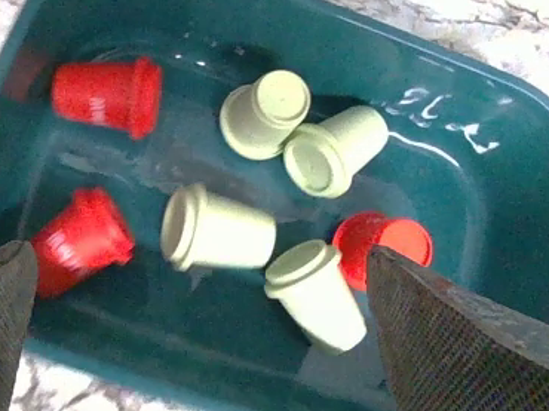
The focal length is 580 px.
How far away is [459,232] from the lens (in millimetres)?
303

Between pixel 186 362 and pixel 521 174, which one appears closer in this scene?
pixel 186 362

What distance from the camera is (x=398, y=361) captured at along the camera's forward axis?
132mm

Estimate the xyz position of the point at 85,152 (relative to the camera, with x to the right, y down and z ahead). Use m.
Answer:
(-0.087, -0.025, 0.260)

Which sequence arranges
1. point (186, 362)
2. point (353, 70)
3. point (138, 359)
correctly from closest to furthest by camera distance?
point (138, 359) → point (186, 362) → point (353, 70)

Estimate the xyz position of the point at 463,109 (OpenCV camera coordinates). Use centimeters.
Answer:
(8.6, -4.4, 27.5)

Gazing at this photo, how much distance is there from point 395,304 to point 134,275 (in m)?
0.153

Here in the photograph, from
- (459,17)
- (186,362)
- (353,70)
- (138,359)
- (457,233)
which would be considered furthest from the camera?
(459,17)

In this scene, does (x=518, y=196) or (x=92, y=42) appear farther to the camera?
(x=518, y=196)

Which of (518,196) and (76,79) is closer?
(76,79)

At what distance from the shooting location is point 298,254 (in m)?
0.256

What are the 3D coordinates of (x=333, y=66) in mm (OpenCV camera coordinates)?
(26, -63, 267)

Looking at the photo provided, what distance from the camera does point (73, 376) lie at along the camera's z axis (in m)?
0.246

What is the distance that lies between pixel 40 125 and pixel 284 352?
0.151 m

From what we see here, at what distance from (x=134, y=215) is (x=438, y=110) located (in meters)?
0.151

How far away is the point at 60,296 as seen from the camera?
24.3 centimetres

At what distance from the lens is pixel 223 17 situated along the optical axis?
0.251 m

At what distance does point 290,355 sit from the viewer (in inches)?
10.64

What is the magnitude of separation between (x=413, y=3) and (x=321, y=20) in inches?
4.36

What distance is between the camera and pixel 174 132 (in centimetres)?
27.3

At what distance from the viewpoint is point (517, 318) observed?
102 millimetres

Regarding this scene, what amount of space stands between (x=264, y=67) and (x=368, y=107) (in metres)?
0.053

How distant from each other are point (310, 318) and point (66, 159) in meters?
0.130
